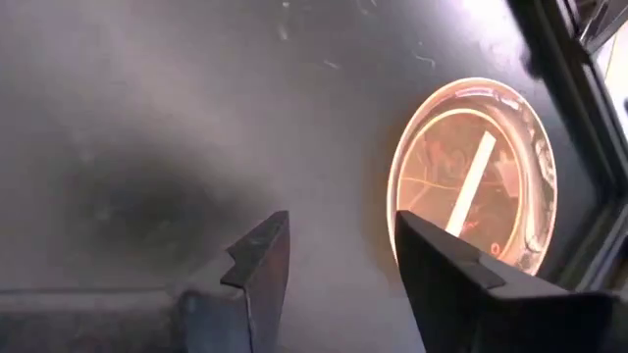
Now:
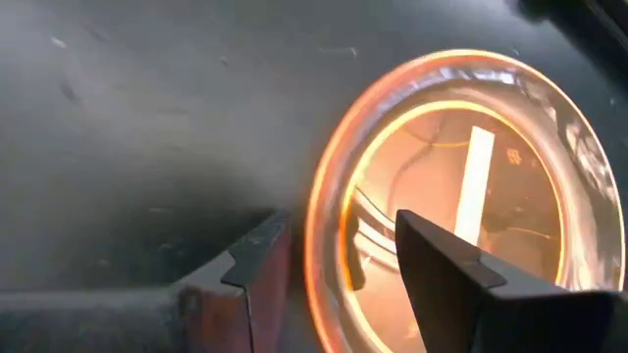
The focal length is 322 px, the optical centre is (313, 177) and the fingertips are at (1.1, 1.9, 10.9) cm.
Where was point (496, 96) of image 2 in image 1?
[503, 113]
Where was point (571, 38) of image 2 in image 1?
[552, 95]
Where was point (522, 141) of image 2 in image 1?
[508, 145]
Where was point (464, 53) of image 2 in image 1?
[495, 82]
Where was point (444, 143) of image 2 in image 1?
[468, 136]
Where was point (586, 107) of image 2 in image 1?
[550, 135]
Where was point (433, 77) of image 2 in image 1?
[473, 92]
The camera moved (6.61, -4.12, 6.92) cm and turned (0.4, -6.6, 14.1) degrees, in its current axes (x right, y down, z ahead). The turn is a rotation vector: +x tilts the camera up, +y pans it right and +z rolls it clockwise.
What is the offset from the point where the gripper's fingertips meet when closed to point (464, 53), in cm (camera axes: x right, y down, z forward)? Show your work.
Same point in image 1: (495, 82)
Lens distortion: small
Corrected for the turn = (495, 82) rotated by (-0.4, 6.6, -14.1) degrees = (515, 29)
Shift in x = 515 - 464 = 51 px
Pixels from centre = 515 - 313 = 202 px
Depth = (focal length * move right - pixels from centre * move ahead) / shift = (322 * 6.61 - 202 * 6.92) / 51 = (2128.42 - 1397.84) / 51 = 730.58 / 51 = 14.3 cm
Right of the camera = (x - centre x) * depth / focal length = (464 - 313) * 14.3 / 322 = 6.7 cm
Down from the camera = (y - centre y) * depth / focal length = (53 - 177) * 14.3 / 322 = -5.5 cm
From the fingertips = (right, down, depth) - fingertips = (6.7, -5.5, 14.3) - (1.1, 1.9, 10.9) = (5.6, -7.4, 3.4) cm
Would closing now pinch that exact spot? no
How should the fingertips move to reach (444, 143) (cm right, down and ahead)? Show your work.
Same point in image 1: (468, 136)
Lens distortion: small
Corrected for the turn = (468, 136) rotated by (-0.4, 6.6, -14.1) degrees = (500, 92)
Shift in x = 500 - 444 = 56 px
Pixels from centre = 500 - 313 = 187 px
Depth = (focal length * move right - pixels from centre * move ahead) / shift = (322 * 6.61 - 187 * 6.92) / 56 = (2128.42 - 1294.04) / 56 = 834.38 / 56 = 14.9 cm
Right of the camera = (x - centre x) * depth / focal length = (444 - 313) * 14.9 / 322 = 6.1 cm
Down from the camera = (y - centre y) * depth / focal length = (143 - 177) * 14.9 / 322 = -1.6 cm
From the fingertips = (right, down, depth) - fingertips = (6.1, -1.6, 14.9) - (1.1, 1.9, 10.9) = (5.0, -3.5, 4.0) cm
Would closing now pinch that exact spot? no
